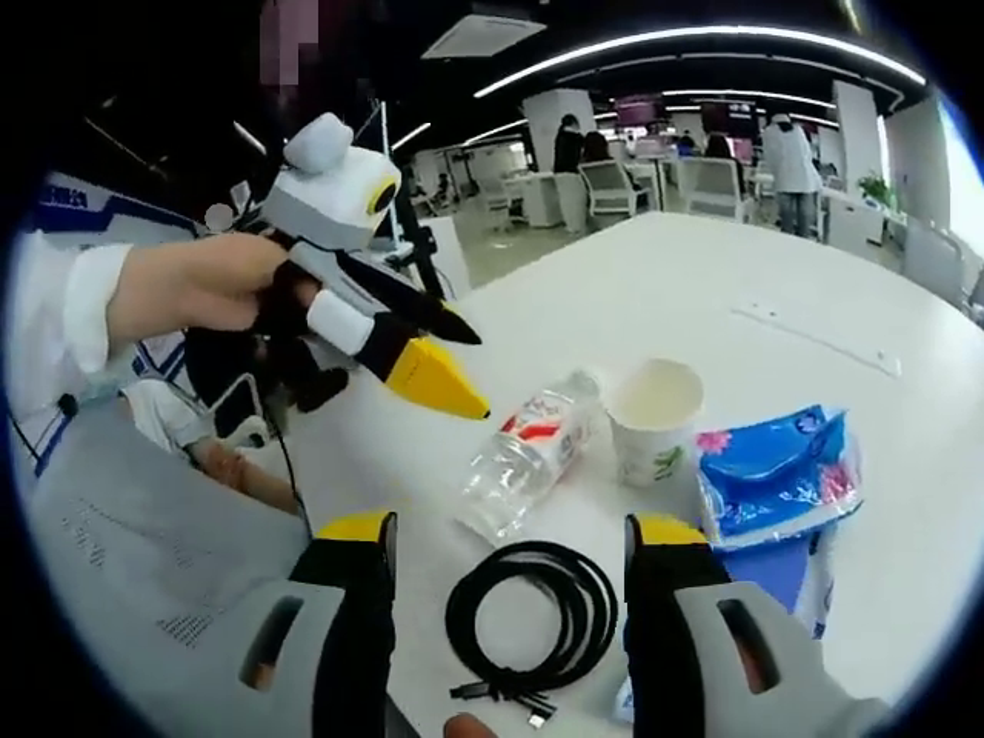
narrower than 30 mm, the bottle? No.
